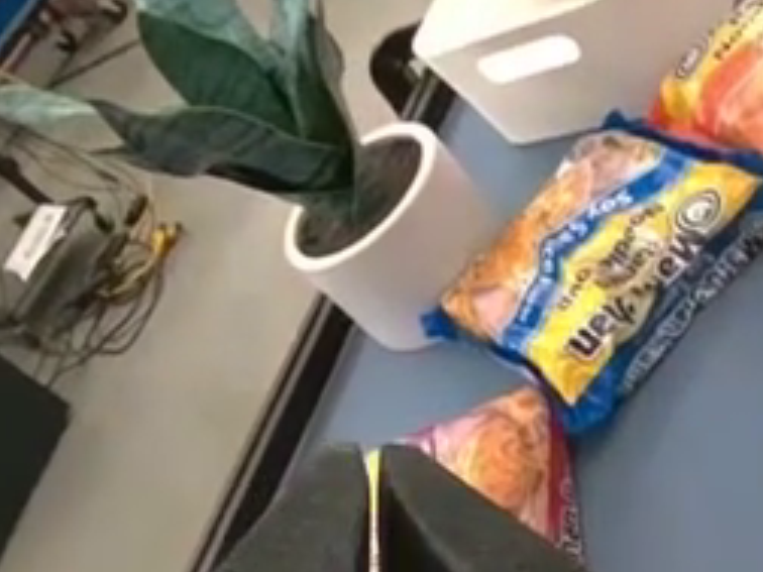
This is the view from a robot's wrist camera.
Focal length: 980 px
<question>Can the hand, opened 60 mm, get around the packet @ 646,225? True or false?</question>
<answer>false</answer>
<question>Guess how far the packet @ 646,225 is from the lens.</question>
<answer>approximately 410 mm</answer>
